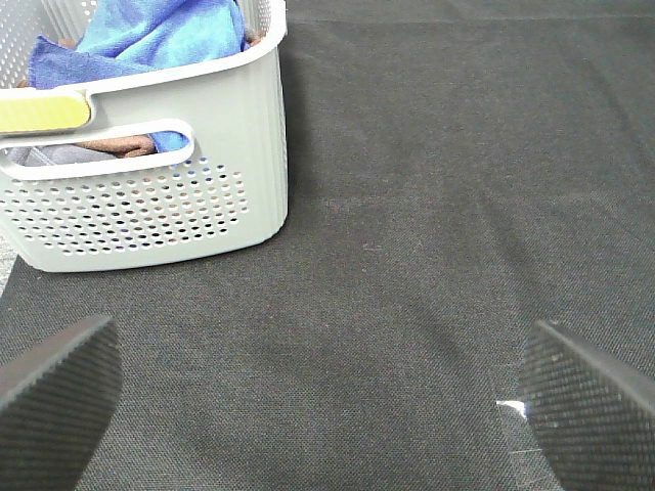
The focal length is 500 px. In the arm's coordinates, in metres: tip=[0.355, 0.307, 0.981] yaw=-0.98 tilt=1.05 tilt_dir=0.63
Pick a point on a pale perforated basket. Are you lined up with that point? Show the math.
Pale perforated basket: pixel (155, 195)
Going straight down, the gripper lands: below the picture
Offset right in the picture: about -0.128 m
Offset up in the picture: about 0.195 m
Picture right, in the arm's axes = (cos(yaw), sin(yaw)) = (cos(-0.98), sin(-0.98)) = (0.557, -0.830)
Picture up, in the arm's axes = (-sin(yaw), cos(yaw)) = (0.830, 0.557)
Move = offset right * picture right + offset up * picture up = -0.128 * (0.557, -0.830) + 0.195 * (0.830, 0.557) = (0.091, 0.215) m
Goal = tip + move = (0.355, 0.307) + (0.091, 0.215) = (0.446, 0.522) m
Length of the move = sqrt(0.091^2 + 0.215^2) = 0.233 m
Lined up (within 0.02 m)? 0.233 >= 0.02, so no
